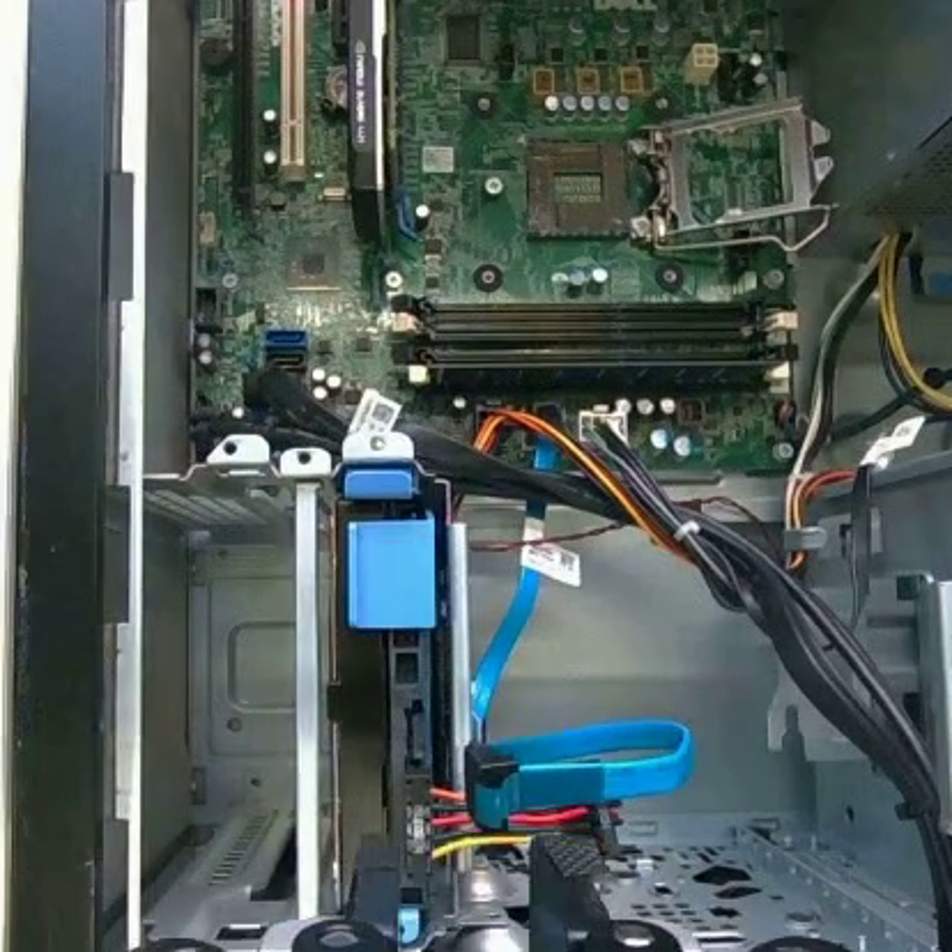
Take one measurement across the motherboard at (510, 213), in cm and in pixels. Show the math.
Physical size ≈ 24.6 cm
Endpoints: (198, 209), (814, 218)
Size in the image = √((814 − 198)² + (218 − 209)²) = 616 px
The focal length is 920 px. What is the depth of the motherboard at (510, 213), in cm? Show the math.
Distance from the camera = focal length × physical size / size in the image = 920 × 24.6 / 616 = 36.7 cm
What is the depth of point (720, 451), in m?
0.37
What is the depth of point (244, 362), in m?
0.37
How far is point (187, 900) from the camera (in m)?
0.25
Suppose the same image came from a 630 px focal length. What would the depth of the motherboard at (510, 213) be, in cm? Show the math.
Distance from the camera = focal length × physical size / size in the image = 630 × 24.6 / 616 = 25.2 cm
